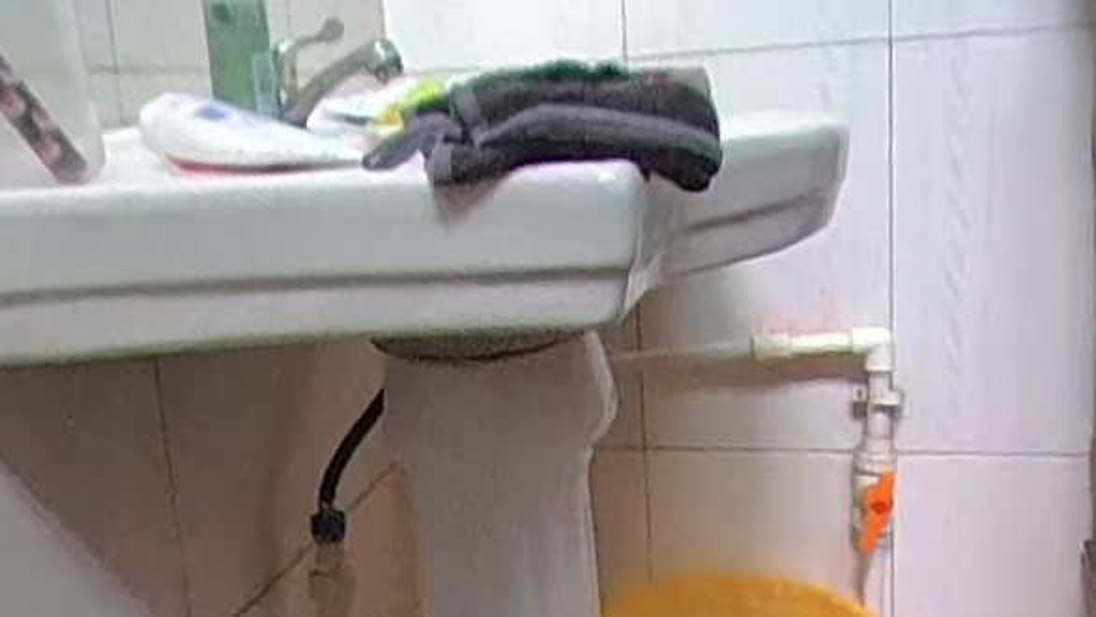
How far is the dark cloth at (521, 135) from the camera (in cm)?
42.6
